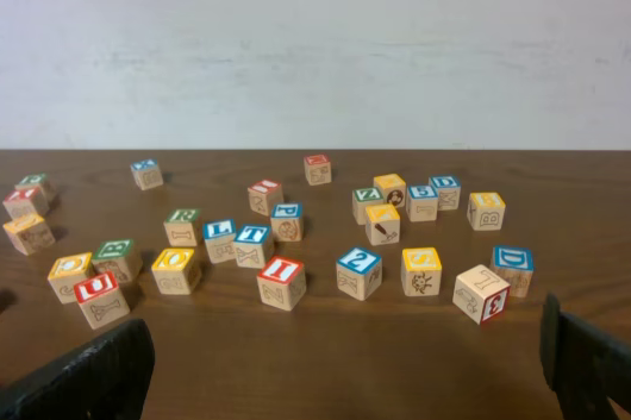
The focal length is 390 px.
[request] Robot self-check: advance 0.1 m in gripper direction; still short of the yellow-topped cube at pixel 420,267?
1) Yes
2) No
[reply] 1
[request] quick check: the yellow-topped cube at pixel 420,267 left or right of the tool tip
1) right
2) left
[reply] 1
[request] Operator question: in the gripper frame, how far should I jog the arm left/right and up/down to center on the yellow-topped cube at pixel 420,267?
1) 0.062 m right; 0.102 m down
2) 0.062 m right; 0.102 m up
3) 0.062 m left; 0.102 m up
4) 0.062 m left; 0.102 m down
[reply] 1
